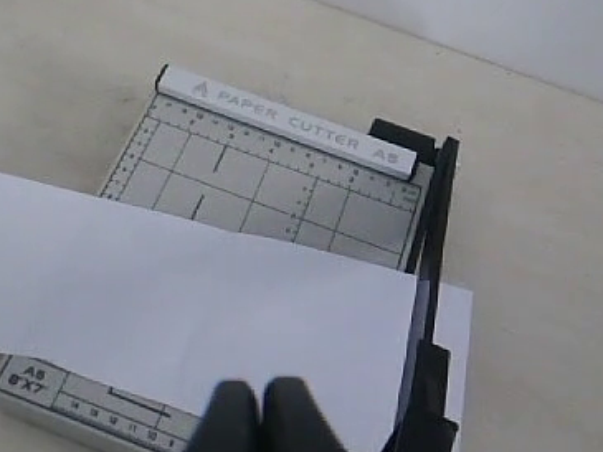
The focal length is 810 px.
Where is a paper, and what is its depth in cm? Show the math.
Location: (156, 304)
Opposite edges: (129, 389), (173, 217)
Span in pixels = sqrt((173 - 129)**2 + (389 - 217)**2) = 178 px
Actual span ~ 10.0 cm
Distance from the camera = focal length * actual span / span in pixels = 810 * 10.0 / 178 = 45.5 cm
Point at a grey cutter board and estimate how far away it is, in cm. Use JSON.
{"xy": [207, 167], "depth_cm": 48.0}
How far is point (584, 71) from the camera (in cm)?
57.8
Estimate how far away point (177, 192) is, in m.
0.469
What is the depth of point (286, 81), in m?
0.569
